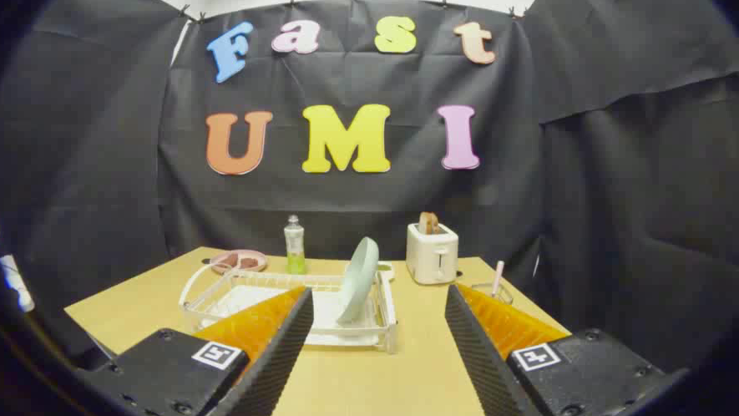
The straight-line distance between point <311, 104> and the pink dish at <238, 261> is 74.7cm.
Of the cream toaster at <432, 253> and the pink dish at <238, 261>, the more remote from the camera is the pink dish.
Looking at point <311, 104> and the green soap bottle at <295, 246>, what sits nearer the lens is the green soap bottle at <295, 246>.
